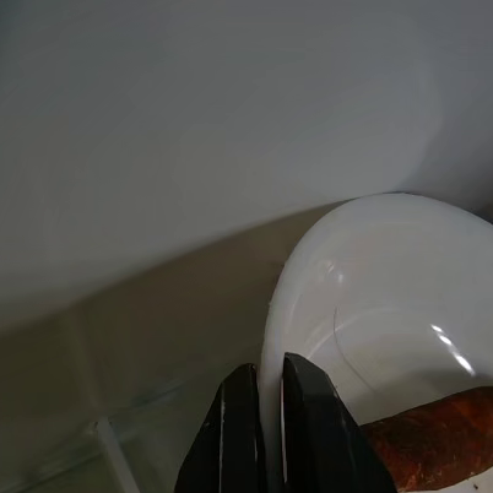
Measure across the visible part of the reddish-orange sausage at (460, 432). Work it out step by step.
Physical span ≈ 2.5 cm
Edges: (448, 396), (475, 475)
Span in pixels = √((475 - 448)² + (475 - 396)²) = 83 px
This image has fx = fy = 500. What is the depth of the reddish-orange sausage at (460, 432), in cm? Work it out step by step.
Depth = focal length × physical span / span in pixels = 500 × 2.5 / 83 = 15.1 cm
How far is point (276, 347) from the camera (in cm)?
10.0
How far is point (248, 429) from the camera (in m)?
0.081
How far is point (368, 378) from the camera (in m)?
0.163
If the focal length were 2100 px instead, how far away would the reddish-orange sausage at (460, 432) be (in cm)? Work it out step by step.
Depth = focal length × physical span / span in pixels = 2100 × 2.5 / 83 = 63.3 cm
